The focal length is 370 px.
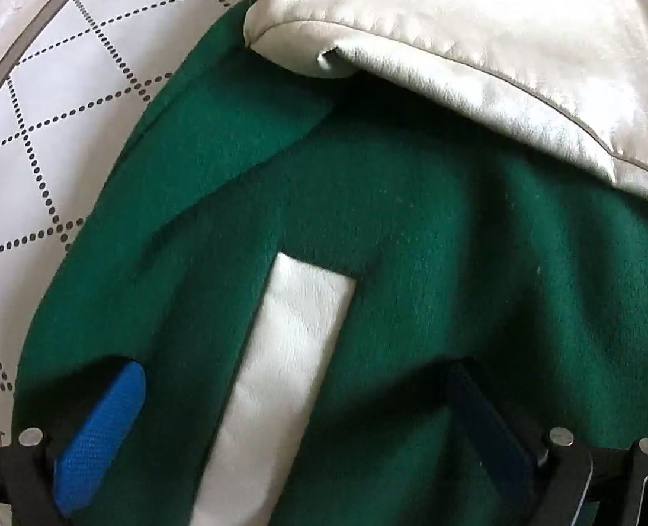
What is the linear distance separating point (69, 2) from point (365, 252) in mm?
273

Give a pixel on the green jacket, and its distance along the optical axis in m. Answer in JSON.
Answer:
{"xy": [441, 266], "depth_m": 0.113}

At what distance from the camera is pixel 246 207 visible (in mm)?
115

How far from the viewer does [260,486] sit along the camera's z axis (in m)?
0.099

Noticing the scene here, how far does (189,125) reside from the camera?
0.109 meters

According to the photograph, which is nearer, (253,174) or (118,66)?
(253,174)

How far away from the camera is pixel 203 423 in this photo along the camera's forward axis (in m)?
0.099

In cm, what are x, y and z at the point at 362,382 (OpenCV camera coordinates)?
(1.2, 3.6, 10.5)

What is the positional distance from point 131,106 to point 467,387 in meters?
0.179

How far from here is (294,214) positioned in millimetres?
116

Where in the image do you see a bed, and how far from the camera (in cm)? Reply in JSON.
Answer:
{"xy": [14, 134], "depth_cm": 13.9}

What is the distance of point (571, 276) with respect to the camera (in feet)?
0.356

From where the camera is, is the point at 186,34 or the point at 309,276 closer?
the point at 309,276

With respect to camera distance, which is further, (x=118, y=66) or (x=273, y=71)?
(x=118, y=66)

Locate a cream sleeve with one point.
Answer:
(470, 12)

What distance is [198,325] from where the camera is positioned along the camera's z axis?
105mm

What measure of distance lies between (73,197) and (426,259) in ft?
0.489

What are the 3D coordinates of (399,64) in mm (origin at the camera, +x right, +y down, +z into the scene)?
(26, -64, 104)

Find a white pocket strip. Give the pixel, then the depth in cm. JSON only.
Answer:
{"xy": [287, 371], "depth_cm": 10.6}

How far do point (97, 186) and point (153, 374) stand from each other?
0.296ft

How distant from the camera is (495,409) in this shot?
0.265 feet
